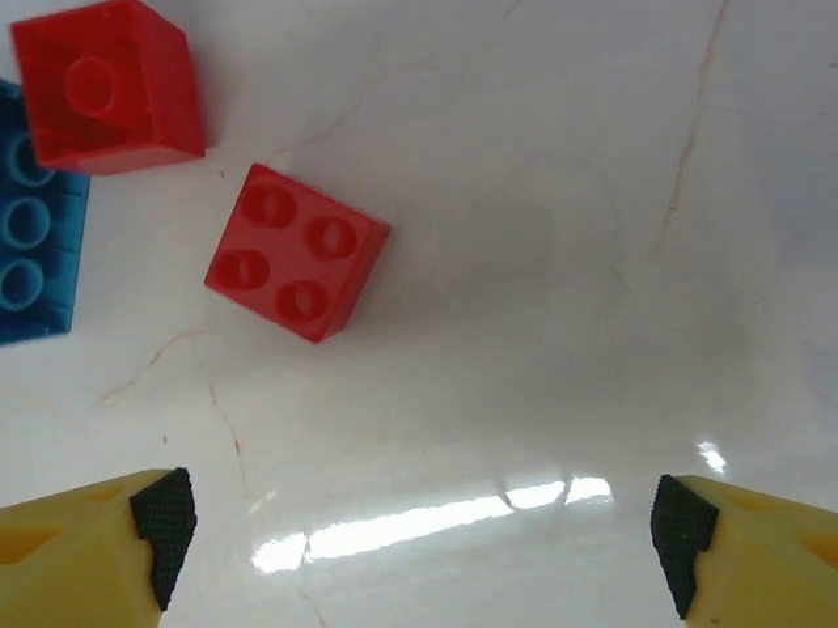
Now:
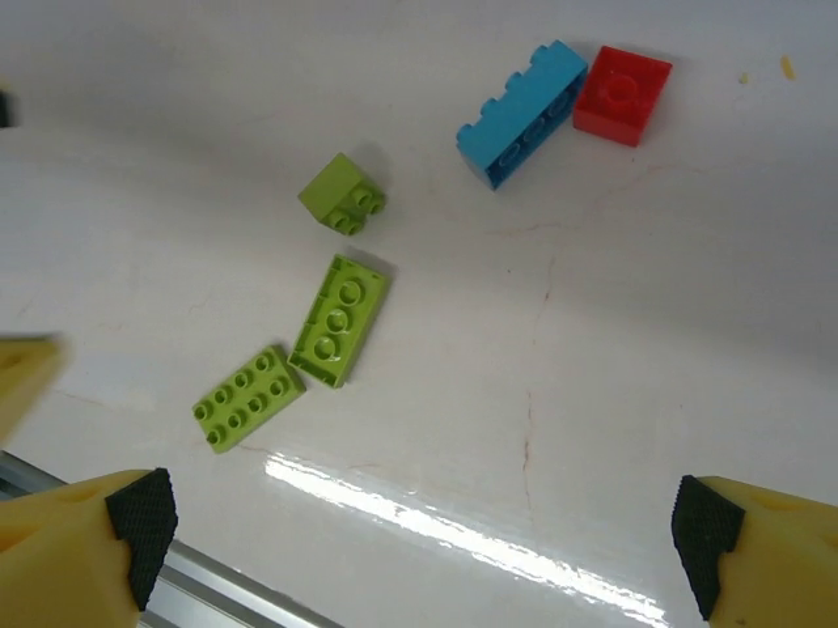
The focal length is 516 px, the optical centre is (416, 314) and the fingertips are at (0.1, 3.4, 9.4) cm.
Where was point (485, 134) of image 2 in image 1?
out of view
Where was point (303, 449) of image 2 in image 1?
out of view
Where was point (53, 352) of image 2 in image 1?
out of view
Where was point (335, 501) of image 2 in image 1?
out of view
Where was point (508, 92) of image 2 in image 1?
out of view
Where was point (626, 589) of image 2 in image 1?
out of view
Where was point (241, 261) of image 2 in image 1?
out of view
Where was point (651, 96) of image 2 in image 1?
[142, 70]
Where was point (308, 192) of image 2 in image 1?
out of view
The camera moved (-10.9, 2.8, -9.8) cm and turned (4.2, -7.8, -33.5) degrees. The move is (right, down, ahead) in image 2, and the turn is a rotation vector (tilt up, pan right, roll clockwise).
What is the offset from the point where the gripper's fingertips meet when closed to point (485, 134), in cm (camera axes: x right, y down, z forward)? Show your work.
Match in image 1: out of view, so can't triangulate
Depth by eye ≈ 23.1 cm
Right of the camera = (x - centre x) * depth / focal length = (485 - 416) * 23.1 / 516 = 3.1 cm
Down from the camera = (y - centre y) * depth / focal length = (134 - 314) * 23.1 / 516 = -8.1 cm
From the fingertips = (right, down, depth) - fingertips = (3.1, -8.1, 23.1) - (0.1, 3.4, 9.4) = (3.0, -11.5, 13.7) cm
Between the fingers? no
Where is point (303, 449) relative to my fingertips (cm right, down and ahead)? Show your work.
Match in image 1: out of view, so can't triangulate
Depth by eye ≈ 28.0 cm
Right of the camera = (x - centre x) * depth / focal length = (303 - 416) * 28.0 / 516 = -6.1 cm
Down from the camera = (y - centre y) * depth / focal length = (449 - 314) * 28.0 / 516 = 7.3 cm
From the fingertips = (right, down, depth) - fingertips = (-6.1, 7.3, 28.0) - (0.1, 3.4, 9.4) = (-6.2, 3.9, 18.6) cm
Between the fingers? no
